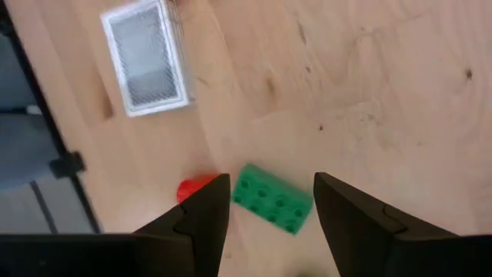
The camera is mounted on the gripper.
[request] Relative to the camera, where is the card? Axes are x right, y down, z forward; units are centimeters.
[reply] (-8.6, -6.4, 21.2)
